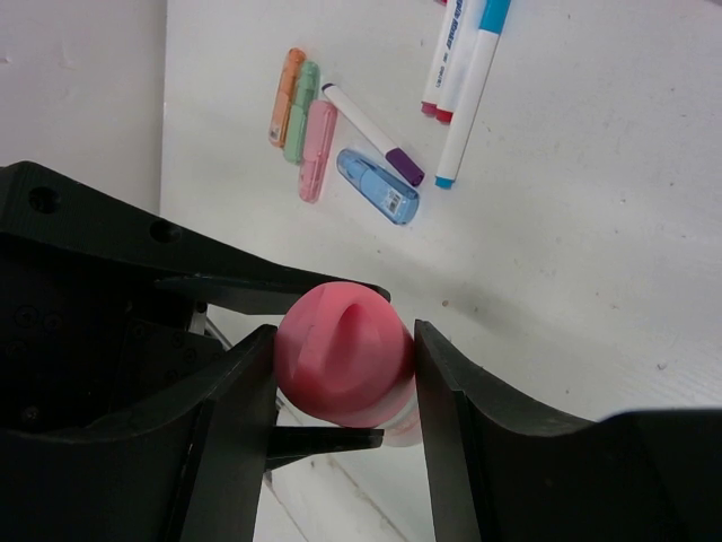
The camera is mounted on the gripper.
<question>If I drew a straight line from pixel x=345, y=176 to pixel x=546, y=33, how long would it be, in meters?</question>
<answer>0.168 meters</answer>
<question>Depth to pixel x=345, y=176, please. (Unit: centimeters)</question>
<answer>34.9 centimeters</answer>
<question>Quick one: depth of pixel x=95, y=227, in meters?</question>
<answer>0.125 meters</answer>
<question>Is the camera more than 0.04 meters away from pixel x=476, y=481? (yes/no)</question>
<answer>yes</answer>
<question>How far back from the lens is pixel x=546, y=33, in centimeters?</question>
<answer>23.3 centimeters</answer>
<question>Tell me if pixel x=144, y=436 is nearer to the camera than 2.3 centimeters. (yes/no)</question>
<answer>no</answer>
